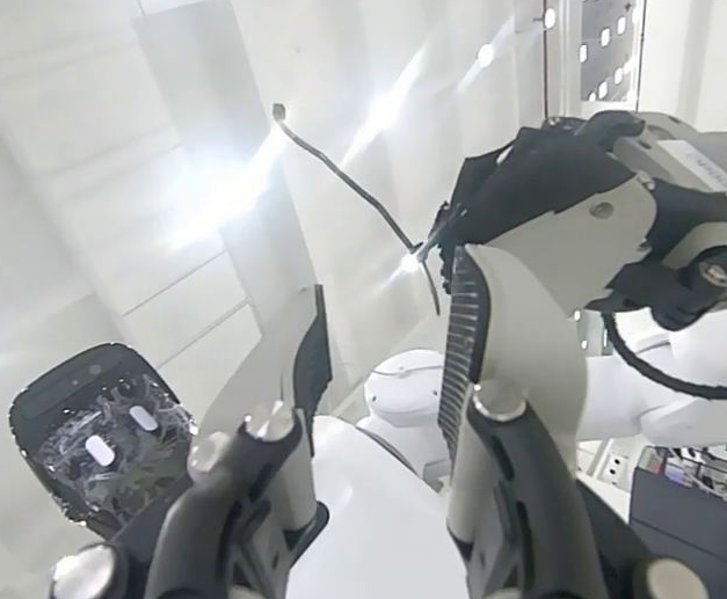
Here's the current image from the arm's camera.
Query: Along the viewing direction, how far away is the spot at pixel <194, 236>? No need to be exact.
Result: About 4.8 m.
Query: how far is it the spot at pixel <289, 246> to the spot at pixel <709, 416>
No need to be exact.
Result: roughly 5.0 m
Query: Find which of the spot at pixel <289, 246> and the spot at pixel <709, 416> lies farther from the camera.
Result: The more distant is the spot at pixel <289, 246>.
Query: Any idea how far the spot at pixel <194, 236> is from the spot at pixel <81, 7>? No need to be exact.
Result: roughly 1.9 m
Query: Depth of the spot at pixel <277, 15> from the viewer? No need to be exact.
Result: Maybe 4.5 m.
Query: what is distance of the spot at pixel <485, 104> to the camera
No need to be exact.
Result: Its depth is about 6.5 m.
